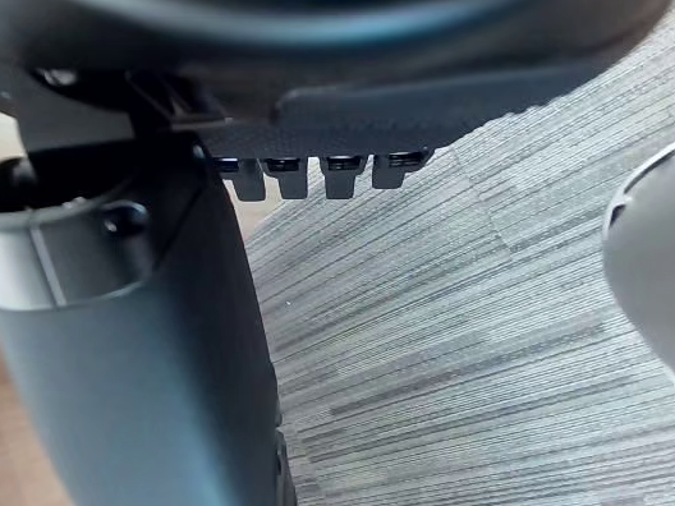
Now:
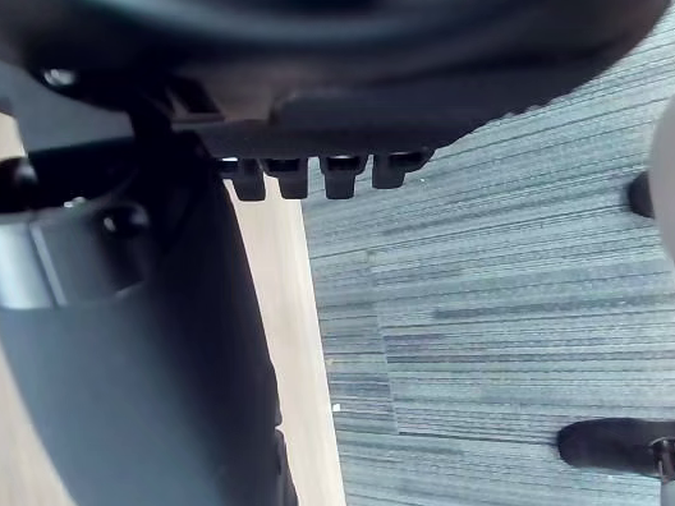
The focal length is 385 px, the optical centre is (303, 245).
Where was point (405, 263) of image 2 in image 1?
[299, 373]
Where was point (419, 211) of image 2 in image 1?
[296, 328]
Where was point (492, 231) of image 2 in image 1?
[349, 335]
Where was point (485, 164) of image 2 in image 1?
[327, 282]
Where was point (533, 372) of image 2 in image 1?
[415, 448]
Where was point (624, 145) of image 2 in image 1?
[409, 251]
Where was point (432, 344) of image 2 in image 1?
[338, 439]
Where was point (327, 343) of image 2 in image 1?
hidden
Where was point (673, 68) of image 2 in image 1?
[421, 188]
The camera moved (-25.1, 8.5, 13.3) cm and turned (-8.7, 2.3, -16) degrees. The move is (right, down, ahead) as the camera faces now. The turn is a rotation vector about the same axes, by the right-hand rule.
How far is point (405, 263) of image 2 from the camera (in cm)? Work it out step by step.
Match in image 1: (299, 373)
Lens distortion: small
Corrected for the turn = (299, 373) rotated by (8.7, -2.3, 16) degrees = (258, 304)
Shift in x = 258 − 405 = -147 px
Pixels from centre = 258 − 303 = -45 px
Depth = (focal length × move right − pixels from centre × move ahead) ÷ shift = (385 × (-25.1) − (-45) × 13.3) ÷ (-147) = (-9663.5 − (-598.5)) ÷ (-147) = -9065 ÷ (-147) = 61.7 cm
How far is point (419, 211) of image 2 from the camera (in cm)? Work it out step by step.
Match in image 1: (296, 328)
Lens distortion: small
Corrected for the turn = (296, 328) rotated by (8.7, -2.3, 16) degrees = (267, 262)
Shift in x = 267 − 419 = -152 px
Pixels from centre = 267 − 303 = -36 px
Depth = (focal length × move right − pixels from centre × move ahead) ÷ shift = (385 × (-25.1) − (-36) × 13.3) ÷ (-152) = (-9663.5 − (-478.8)) ÷ (-152) = -9184.7 ÷ (-152) = 60.4 cm
